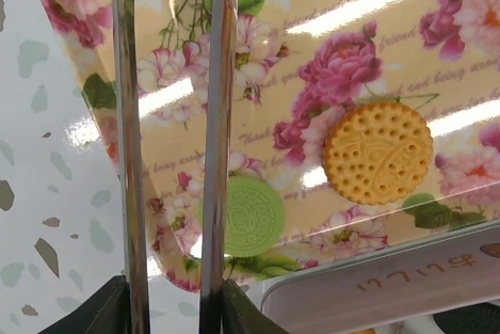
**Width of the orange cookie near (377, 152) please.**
1.9 inches.

